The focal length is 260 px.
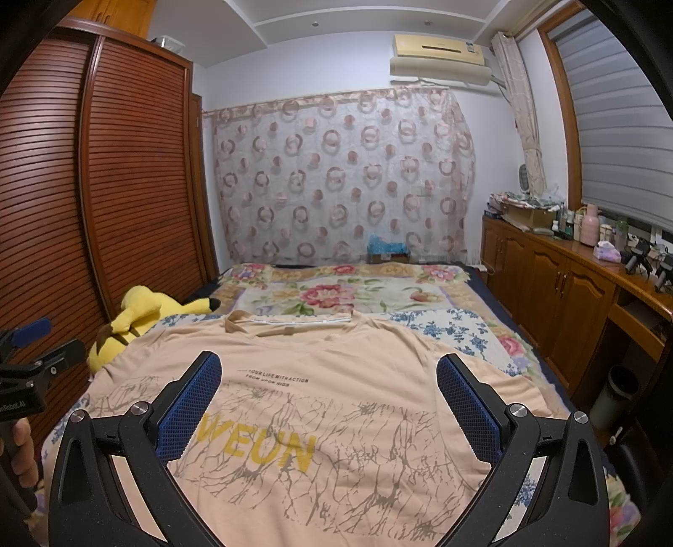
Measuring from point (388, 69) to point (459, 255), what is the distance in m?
1.760

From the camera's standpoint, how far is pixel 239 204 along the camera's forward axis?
7.291 ft

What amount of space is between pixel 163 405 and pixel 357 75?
243.5 centimetres

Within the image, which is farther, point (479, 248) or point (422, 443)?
point (479, 248)

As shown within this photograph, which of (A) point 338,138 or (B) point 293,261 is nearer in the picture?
(A) point 338,138

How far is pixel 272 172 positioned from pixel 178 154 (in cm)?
106.8

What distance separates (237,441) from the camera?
234 mm

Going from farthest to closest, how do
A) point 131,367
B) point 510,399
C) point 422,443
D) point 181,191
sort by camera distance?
point 181,191 > point 131,367 > point 510,399 > point 422,443

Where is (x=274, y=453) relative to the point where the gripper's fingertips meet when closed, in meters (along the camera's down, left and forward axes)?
(0.145, 0.057, 0.091)

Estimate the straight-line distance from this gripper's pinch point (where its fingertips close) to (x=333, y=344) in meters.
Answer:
0.279

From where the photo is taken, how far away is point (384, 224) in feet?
6.995

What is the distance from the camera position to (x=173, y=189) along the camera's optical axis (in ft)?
3.671

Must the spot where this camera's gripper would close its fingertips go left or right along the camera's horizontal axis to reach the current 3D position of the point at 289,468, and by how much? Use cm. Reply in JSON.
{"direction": "left", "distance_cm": 4.0}

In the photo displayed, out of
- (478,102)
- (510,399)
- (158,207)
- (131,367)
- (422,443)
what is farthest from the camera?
(478,102)

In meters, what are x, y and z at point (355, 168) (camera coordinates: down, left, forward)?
(-0.913, -0.220, 2.012)

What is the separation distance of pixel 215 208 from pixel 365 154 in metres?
1.466

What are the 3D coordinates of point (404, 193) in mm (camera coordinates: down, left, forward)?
(-714, -625, 2020)

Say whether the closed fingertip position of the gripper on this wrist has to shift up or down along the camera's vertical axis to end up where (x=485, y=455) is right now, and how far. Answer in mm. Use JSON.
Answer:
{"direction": "down", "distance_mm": 20}

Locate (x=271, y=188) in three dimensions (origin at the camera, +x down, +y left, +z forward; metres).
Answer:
(-0.792, 0.502, 2.145)

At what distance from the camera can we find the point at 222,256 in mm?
2420

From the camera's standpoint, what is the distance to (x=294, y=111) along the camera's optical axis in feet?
6.176

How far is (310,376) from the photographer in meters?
0.336

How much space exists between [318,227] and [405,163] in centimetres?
93.2

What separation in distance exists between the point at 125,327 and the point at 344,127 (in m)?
2.057

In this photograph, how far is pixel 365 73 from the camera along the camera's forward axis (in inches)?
66.46

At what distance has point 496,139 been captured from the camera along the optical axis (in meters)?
1.704
